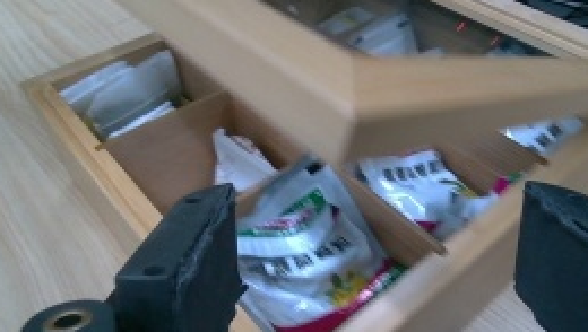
Does point column 516, row 7 lie beyond 8 inches of the camera? Return JSON.
=> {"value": true}
How far from the camera would you say point column 78, row 251 is (inches)? Return JSON.
=> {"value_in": 11.1}
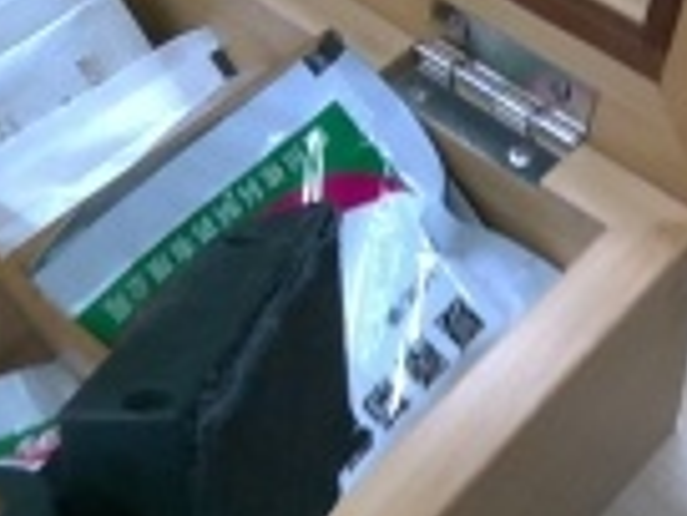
Does point column 250, row 53 lie beyond 4.3 inches of the camera? Return JSON.
=> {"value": true}
How far from the camera would you say point column 310, row 488 is (inches)? Return JSON.
=> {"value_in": 3.4}
